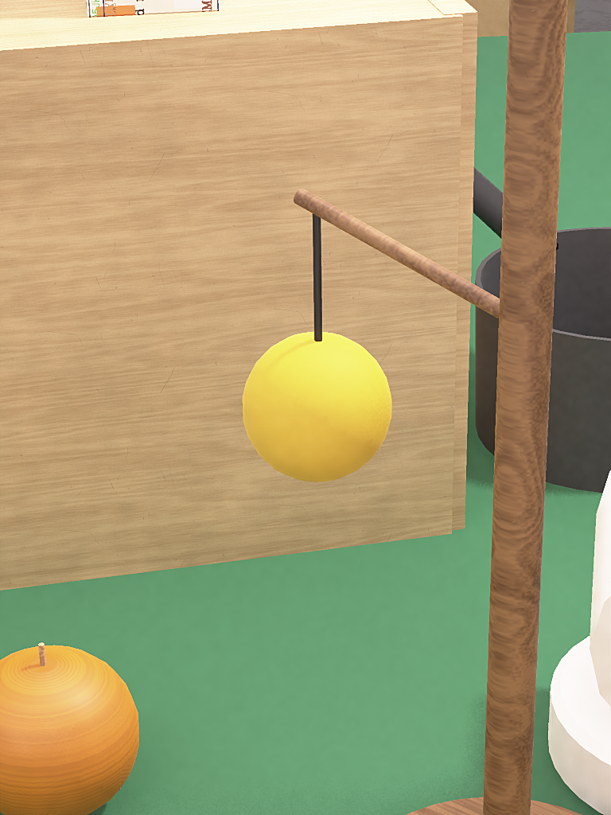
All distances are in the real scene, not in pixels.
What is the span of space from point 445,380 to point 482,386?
123 mm

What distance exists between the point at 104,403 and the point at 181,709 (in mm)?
163

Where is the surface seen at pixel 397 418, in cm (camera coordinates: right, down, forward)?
(4.8, 0.6, 101.0)

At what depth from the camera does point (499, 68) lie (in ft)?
5.97

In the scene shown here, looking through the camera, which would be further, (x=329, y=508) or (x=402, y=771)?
(x=329, y=508)

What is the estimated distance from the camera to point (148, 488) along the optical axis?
1.00 m

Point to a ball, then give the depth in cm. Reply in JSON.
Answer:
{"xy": [317, 407], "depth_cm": 70.4}

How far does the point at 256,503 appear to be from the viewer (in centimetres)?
101.4

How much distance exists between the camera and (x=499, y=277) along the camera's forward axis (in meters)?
1.17

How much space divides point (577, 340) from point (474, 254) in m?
0.37

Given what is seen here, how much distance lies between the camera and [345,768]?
86.5cm

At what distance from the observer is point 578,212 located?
1.48m

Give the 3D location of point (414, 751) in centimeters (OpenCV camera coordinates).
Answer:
(5.0, 15.6, 87.6)

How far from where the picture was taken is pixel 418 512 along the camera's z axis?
103.8 cm

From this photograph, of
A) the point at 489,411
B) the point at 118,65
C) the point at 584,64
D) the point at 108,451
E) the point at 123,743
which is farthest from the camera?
the point at 584,64

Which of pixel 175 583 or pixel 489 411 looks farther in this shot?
pixel 489 411

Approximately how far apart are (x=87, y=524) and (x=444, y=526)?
194 millimetres

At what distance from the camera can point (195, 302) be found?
957 millimetres
